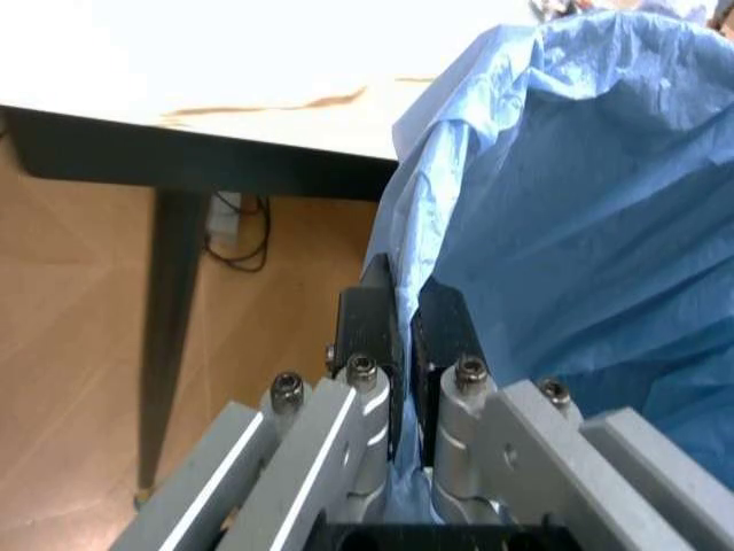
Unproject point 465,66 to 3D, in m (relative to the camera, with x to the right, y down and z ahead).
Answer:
(0.036, -0.057, 0.133)

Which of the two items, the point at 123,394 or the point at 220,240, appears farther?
the point at 220,240

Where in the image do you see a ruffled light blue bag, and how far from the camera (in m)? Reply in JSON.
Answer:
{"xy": [574, 207], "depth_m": 0.186}

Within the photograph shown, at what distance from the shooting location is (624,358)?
212mm

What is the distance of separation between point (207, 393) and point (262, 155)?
0.752 meters

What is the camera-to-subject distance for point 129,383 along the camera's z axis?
2.635ft

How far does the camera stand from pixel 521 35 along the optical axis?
0.424 feet

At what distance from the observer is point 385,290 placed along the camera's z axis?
0.115 meters

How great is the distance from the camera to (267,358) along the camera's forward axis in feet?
3.114

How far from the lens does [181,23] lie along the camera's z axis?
182 mm

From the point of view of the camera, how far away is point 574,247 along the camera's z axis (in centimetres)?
19.9

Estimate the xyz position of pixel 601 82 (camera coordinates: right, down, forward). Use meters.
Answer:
(0.093, -0.057, 0.144)

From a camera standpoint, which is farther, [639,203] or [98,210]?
[98,210]

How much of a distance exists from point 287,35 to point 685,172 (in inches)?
8.12

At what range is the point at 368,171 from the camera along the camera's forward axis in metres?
0.254

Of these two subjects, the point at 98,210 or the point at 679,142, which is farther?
the point at 98,210

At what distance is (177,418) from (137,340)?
0.543ft

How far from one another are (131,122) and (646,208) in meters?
0.252
